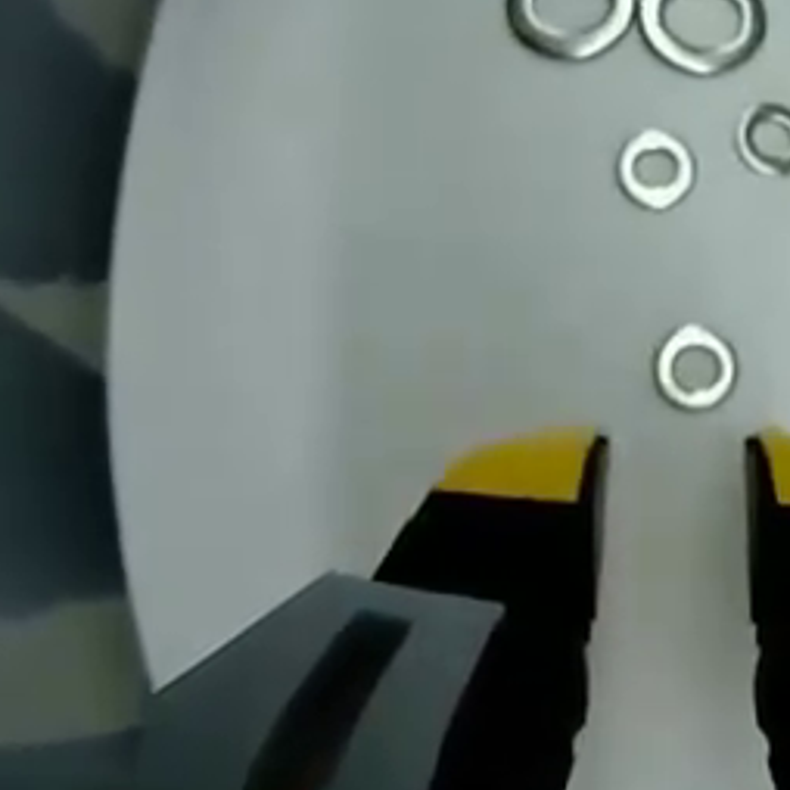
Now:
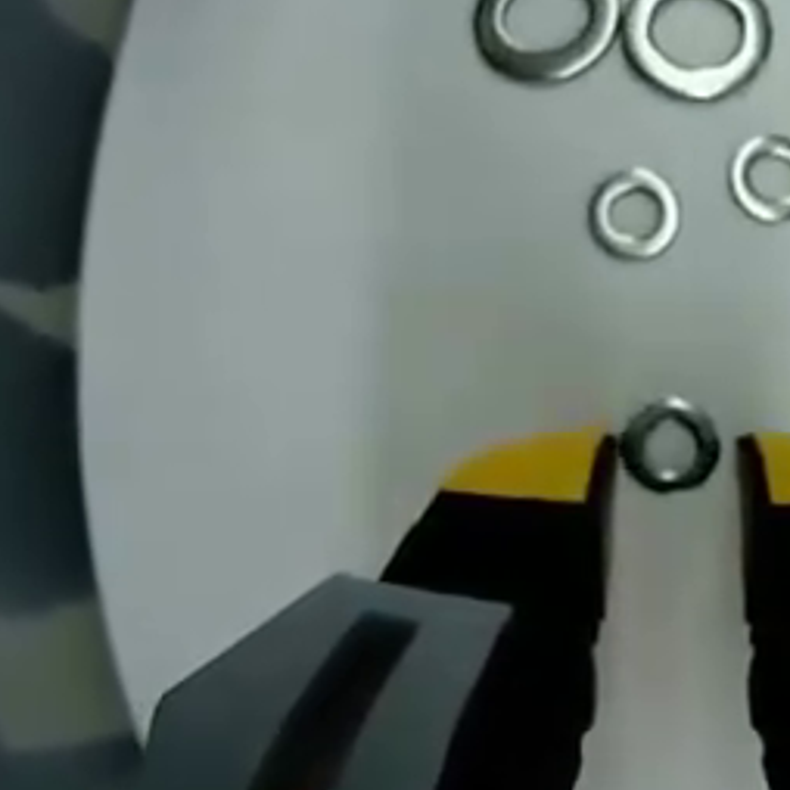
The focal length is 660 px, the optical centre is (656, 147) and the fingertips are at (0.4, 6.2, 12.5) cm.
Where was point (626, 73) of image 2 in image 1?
[642, 51]
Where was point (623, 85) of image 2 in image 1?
[639, 62]
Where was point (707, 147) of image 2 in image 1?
[714, 114]
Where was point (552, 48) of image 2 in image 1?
[576, 30]
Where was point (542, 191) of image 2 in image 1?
[571, 152]
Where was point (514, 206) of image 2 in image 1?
[540, 172]
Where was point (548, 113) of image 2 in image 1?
[573, 86]
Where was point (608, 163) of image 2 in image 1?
[628, 127]
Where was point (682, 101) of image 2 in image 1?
[691, 75]
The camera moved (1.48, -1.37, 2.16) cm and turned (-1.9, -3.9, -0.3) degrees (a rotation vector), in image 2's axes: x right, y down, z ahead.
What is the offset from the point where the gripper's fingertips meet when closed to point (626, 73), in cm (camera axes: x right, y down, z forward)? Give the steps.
Match in image 1: (642, 51)
Lens distortion: small
Without the rotation = (642, 51) rotated by (1.9, 3.9, 0.3) degrees = (688, 28)
Parallax in x = 688 - 626 = 62 px
Pixels from centre = 688 - 656 = 32 px
Depth = (focal length · move right - pixels from centre · move ahead) / parallax = (660 · 1.48 - 32 · 2.16) / 62 = (976.8 - 69.12) / 62 = 907.68 / 62 = 14.6 cm
Right of the camera = (x - centre x) · depth / focal length = (626 - 656) · 14.6 / 660 = -0.7 cm
Down from the camera = (y - centre y) · depth / focal length = (73 - 147) · 14.6 / 660 = -1.6 cm
Offset = (right, down, depth) - fingertips = (-0.7, -1.6, 14.6) - (0.4, 6.2, 12.5) = (-1.1, -7.8, 2.1) cm
Between the fingers? no
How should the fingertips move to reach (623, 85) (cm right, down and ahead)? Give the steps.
Match in image 1: (639, 62)
Lens distortion: small
Without the rotation = (639, 62) rotated by (1.9, 3.9, 0.3) degrees = (684, 40)
Parallax in x = 684 - 623 = 61 px
Pixels from centre = 684 - 656 = 28 px
Depth = (focal length · move right - pixels from centre · move ahead) / parallax = (660 · 1.48 - 28 · 2.16) / 61 = (976.8 - 60.48) / 61 = 916.32 / 61 = 15.0 cm
Right of the camera = (x - centre x) · depth / focal length = (623 - 656) · 15.0 / 660 = -0.8 cm
Down from the camera = (y - centre y) · depth / focal length = (85 - 147) · 15.0 / 660 = -1.4 cm
Offset = (right, down, depth) - fingertips = (-0.8, -1.4, 15.0) - (0.4, 6.2, 12.5) = (-1.2, -7.6, 2.5) cm
Between the fingers? no
